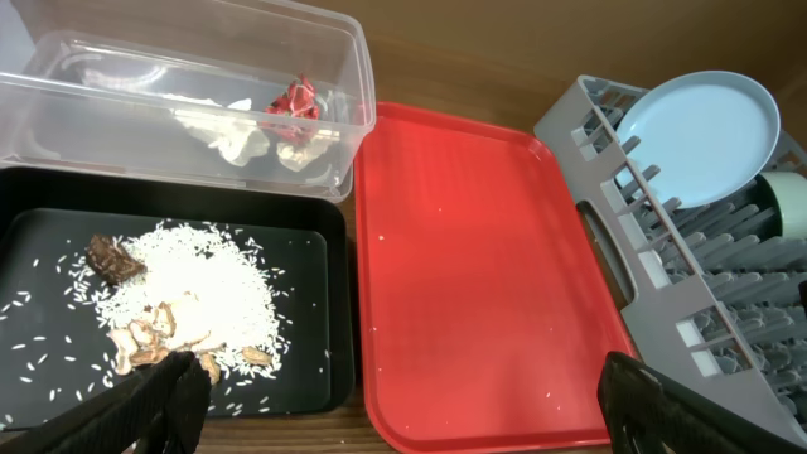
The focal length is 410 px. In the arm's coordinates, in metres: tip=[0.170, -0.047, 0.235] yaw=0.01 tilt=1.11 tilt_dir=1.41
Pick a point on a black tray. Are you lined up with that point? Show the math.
Black tray: at (59, 207)
Where the gripper would land, going straight down: below the image
Offset right in the image ≈ -0.212 m
Offset up in the image ≈ 0.177 m
Image right, in the arm's axes = (cos(yaw), sin(yaw)) = (cos(0.01), sin(0.01)) = (1.000, 0.010)
Image up, in the arm's axes = (-sin(yaw), cos(yaw)) = (-0.010, 1.000)
Move = offset right × image right + offset up × image up = -0.212 × (1.000, 0.010) + 0.177 × (-0.010, 1.000) = (-0.214, 0.175) m
Goal = tip + move = (0.170, -0.047) + (-0.214, 0.175) = (-0.044, 0.128) m
Length of the move = √((-0.214)² + 0.175²) = 0.276 m
Lined up (within 0.02 m)? 0.276 ≥ 0.02, so no
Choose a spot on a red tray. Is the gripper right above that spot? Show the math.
Red tray: at (492, 323)
Where the gripper would land, going straight down: below the image
Offset right in the image ≈ 0.179 m
Offset up in the image ≈ 0.136 m
Image right, in the arm's axes = (cos(yaw), sin(yaw)) = (cos(0.01), sin(0.01)) = (1.000, 0.010)
Image up, in the arm's axes = (-sin(yaw), cos(yaw)) = (-0.010, 1.000)
Move = offset right × image right + offset up × image up = 0.179 × (1.000, 0.010) + 0.136 × (-0.010, 1.000) = (0.178, 0.138) m
Goal = tip + move = (0.170, -0.047) + (0.178, 0.138) = (0.348, 0.091) m
Length of the move = √(0.178² + 0.138²) = 0.225 m
Lined up (within 0.02 m)? 0.225 ≥ 0.02, so no
